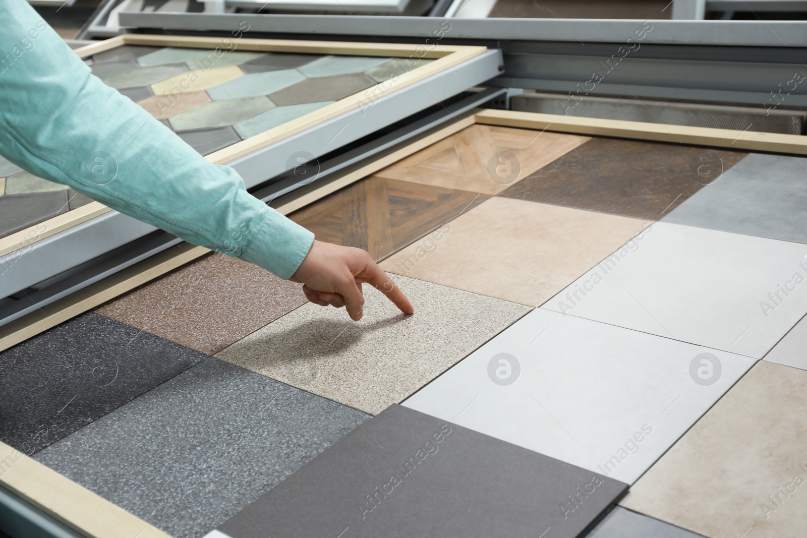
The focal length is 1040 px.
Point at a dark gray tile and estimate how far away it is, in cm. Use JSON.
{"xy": [210, 138], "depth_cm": 178.7}
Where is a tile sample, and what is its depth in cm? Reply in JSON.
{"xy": [580, 379], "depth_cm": 127.8}
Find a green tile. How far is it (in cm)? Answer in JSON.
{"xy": [220, 113], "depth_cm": 191.6}
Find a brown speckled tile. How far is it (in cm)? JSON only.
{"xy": [625, 177], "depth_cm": 172.8}
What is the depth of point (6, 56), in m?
1.098
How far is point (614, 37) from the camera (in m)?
1.912
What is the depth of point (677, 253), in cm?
148.2
